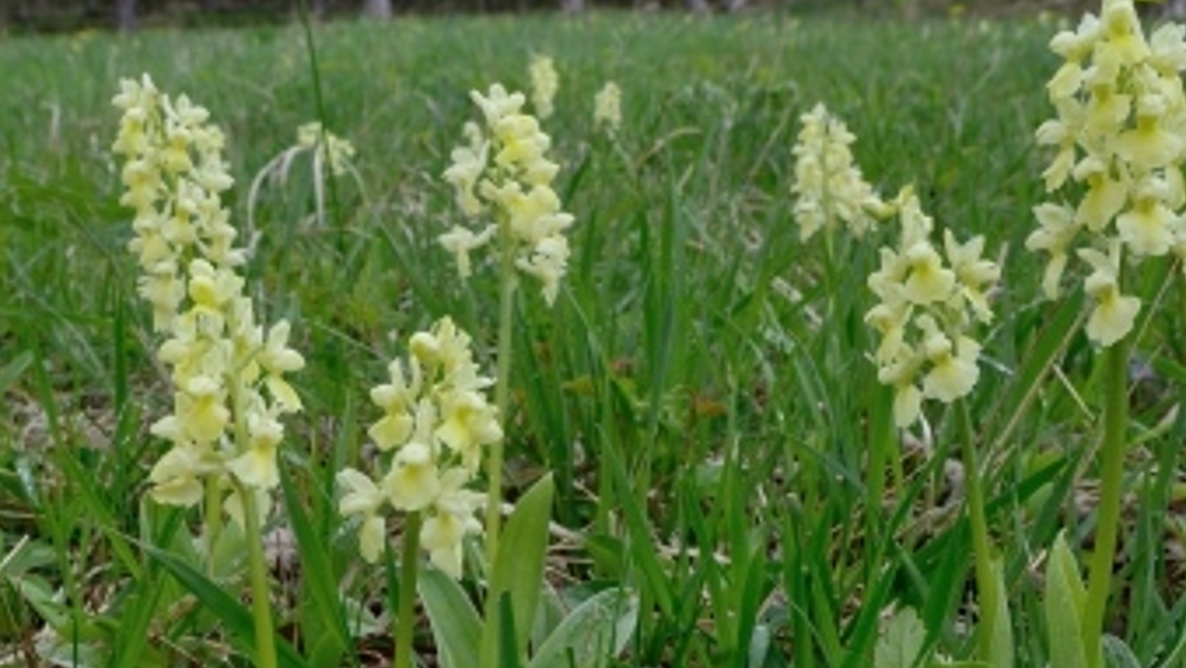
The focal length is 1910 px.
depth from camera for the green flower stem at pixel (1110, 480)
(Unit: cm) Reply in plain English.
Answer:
The depth is 43.2 centimetres.
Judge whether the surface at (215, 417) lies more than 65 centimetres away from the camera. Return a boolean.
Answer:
False
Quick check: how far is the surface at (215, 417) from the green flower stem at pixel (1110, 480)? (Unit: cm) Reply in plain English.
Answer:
Just about 20.1 centimetres.
